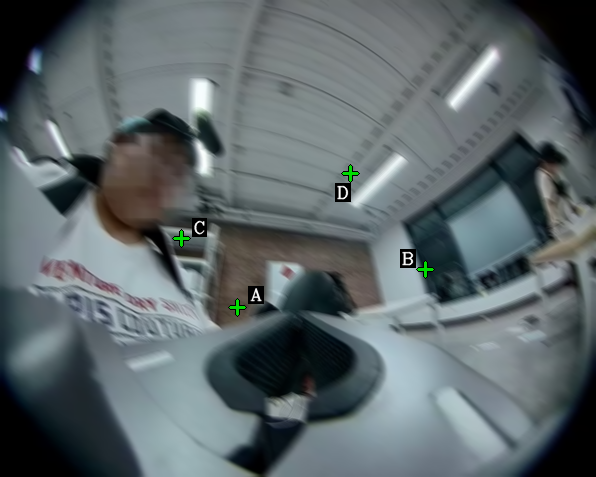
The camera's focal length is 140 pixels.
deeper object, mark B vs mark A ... mark B
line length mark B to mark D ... 2.87 m
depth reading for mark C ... 2.06 m
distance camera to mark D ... 2.32 m
